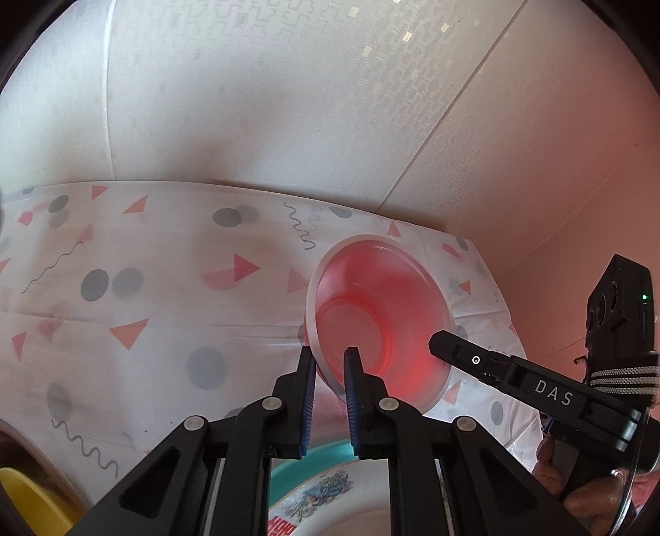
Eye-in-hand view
Query: Which one is closer up, pixel column 522, row 152 or pixel column 380, row 247? Format: JSON
Result: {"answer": "pixel column 380, row 247"}
Query: Measure the straight-line distance from pixel column 238, row 190 to pixel column 522, row 152. (in millimetres) Format: JSON
Result: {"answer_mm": 471}
Query: Is pixel column 288, row 186 more in the foreground than pixel column 410, row 104? Format: JSON
Result: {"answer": false}
